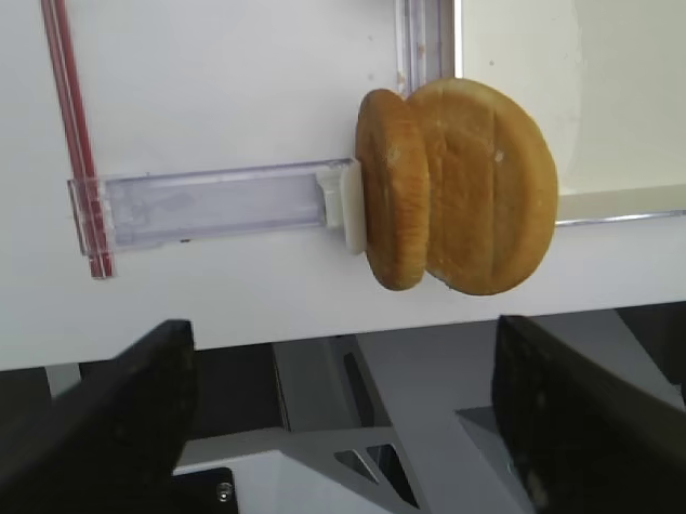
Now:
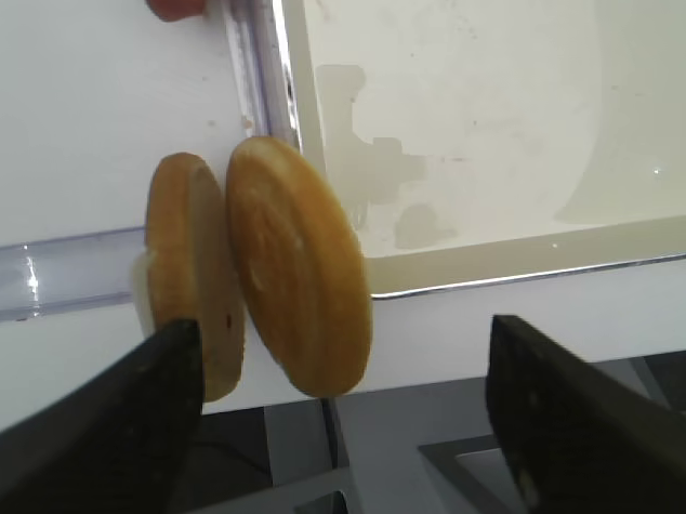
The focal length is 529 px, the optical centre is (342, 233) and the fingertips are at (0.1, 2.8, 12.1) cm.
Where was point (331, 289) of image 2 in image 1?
[534, 189]
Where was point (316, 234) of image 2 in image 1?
[522, 145]
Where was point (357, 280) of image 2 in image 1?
[555, 183]
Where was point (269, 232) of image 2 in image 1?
[454, 155]
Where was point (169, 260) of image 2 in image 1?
[413, 158]
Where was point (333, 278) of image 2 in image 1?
[537, 180]
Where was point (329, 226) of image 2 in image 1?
[535, 139]
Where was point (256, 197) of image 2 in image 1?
[442, 127]
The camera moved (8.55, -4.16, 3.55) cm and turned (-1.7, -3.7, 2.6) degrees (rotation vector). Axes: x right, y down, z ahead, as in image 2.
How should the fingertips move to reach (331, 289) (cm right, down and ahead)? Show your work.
Same point in image 1: (534, 189)
Lens distortion: small
With the camera's turn undone = (534, 189) rotated by (1.7, 3.7, -2.6) degrees = (572, 162)
Parallax in x = 572 - 331 = 241 px
Pixels from centre = 572 - 342 = 230 px
Depth = (focal length * move right - pixels from centre * move ahead) / parallax = (529 * 8.55 - 230 * 3.55) / 241 = (4522.95 - 816.5) / 241 = 3706.45 / 241 = 15.4 cm
Right of the camera = (x - centre x) * depth / focal length = (331 - 342) * 15.4 / 529 = -0.3 cm
Down from the camera = (y - centre y) * depth / focal length = (289 - 233) * 15.4 / 529 = 1.6 cm
From the fingertips = (right, down, depth) - fingertips = (-0.3, 1.6, 15.4) - (0.1, 2.8, 12.1) = (-0.4, -1.2, 3.3) cm
Would the fingertips close on that exact spot? no
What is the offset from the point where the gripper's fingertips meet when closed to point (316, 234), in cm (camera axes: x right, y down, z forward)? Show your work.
Same point in image 1: (522, 145)
Lens distortion: small
With the camera's turn undone = (522, 145) rotated by (1.7, 3.7, -2.6) degrees = (557, 117)
Parallax in x = 557 - 316 = 241 px
Pixels from centre = 557 - 342 = 215 px
Depth = (focal length * move right - pixels from centre * move ahead) / parallax = (529 * 8.55 - 215 * 3.55) / 241 = (4522.95 - 763.25) / 241 = 3759.7 / 241 = 15.6 cm
Right of the camera = (x - centre x) * depth / focal length = (316 - 342) * 15.6 / 529 = -0.8 cm
Down from the camera = (y - centre y) * depth / focal length = (234 - 233) * 15.6 / 529 = 0.0 cm
From the fingertips = (right, down, depth) - fingertips = (-0.8, 0.0, 15.6) - (0.1, 2.8, 12.1) = (-0.9, -2.8, 3.5) cm
Would the fingertips close on that exact spot? no
